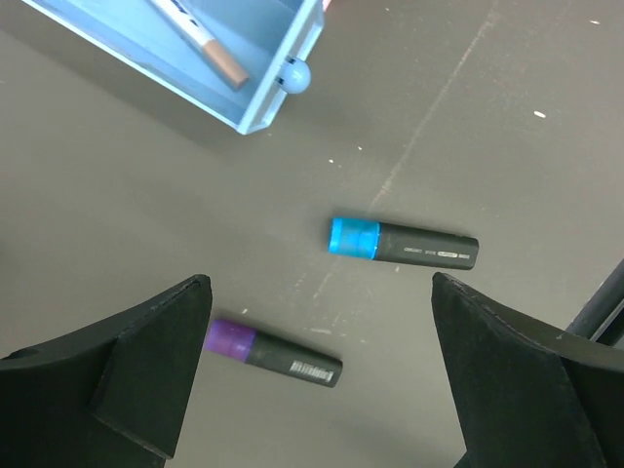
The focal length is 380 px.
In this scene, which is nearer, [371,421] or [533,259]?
[533,259]

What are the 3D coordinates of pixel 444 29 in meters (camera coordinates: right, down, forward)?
(0.081, -0.131, 0.241)

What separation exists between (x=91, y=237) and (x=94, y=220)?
1.3cm

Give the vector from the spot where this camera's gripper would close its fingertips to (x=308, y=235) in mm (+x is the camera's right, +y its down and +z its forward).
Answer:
(-7, -19, 126)

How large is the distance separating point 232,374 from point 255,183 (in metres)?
0.156

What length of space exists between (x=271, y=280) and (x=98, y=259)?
0.422 feet

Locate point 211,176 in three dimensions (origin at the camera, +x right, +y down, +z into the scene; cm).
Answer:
(-7.4, -4.0, 26.5)

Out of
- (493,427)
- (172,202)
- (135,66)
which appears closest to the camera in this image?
(493,427)

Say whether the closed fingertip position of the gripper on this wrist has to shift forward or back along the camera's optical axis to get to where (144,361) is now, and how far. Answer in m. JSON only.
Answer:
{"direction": "back", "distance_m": 0.054}

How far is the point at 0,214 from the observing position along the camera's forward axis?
271 mm

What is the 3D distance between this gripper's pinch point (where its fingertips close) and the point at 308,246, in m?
0.129

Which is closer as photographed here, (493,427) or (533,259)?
(493,427)

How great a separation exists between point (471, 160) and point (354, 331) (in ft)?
0.498

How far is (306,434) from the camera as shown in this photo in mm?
320

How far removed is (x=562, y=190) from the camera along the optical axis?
267mm

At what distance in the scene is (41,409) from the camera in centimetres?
6.1

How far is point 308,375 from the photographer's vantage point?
290mm

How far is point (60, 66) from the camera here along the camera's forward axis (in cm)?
24.6

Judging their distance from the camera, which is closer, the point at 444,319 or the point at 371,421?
the point at 444,319

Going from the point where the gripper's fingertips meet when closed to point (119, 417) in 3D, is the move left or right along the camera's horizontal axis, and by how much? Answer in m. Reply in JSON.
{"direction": "left", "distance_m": 0.045}

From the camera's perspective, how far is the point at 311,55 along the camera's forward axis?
0.245 meters

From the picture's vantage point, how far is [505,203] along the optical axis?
0.270 meters

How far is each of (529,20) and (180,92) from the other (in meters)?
0.219

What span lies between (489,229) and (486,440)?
0.659ft

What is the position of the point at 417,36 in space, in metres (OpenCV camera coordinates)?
(0.064, -0.127, 0.242)

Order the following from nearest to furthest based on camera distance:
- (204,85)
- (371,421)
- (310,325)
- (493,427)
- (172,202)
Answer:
(493,427)
(204,85)
(172,202)
(310,325)
(371,421)

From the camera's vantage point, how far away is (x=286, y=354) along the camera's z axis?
28.5 centimetres
